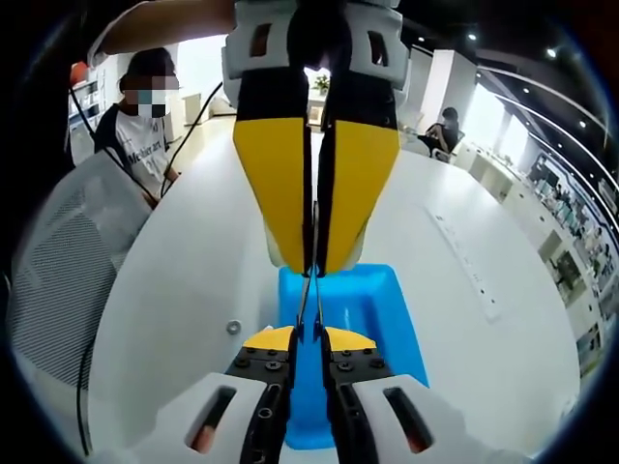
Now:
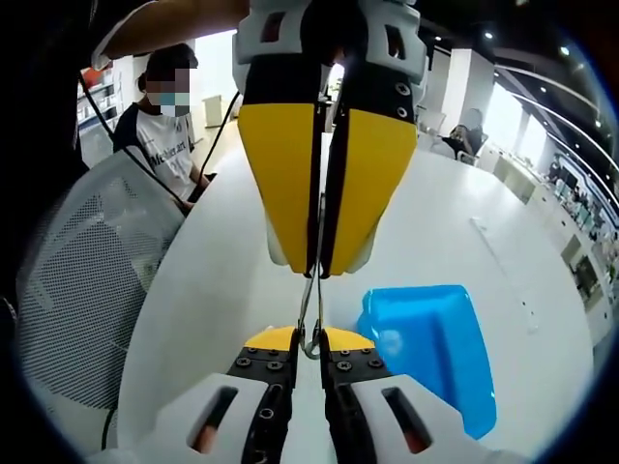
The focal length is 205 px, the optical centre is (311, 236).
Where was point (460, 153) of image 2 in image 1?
[435, 150]
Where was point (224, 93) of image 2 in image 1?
[203, 91]
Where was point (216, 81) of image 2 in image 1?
[196, 81]
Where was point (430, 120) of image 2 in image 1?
[408, 118]
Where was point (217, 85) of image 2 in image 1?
[197, 84]
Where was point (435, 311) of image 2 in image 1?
[366, 291]
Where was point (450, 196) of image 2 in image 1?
[406, 188]
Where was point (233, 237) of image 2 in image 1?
[190, 225]
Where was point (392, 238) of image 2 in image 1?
hidden
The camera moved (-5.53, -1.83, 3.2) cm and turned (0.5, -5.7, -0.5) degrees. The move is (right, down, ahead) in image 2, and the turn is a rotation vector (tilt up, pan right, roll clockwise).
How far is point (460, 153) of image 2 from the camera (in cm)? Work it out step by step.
Same point in image 1: (435, 150)
Lens distortion: too large to triangulate
Estimated depth ≈ 156.6 cm
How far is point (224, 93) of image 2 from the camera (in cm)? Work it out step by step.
Same point in image 1: (203, 91)
Lens distortion: too large to triangulate
Estimated depth ≈ 316.0 cm
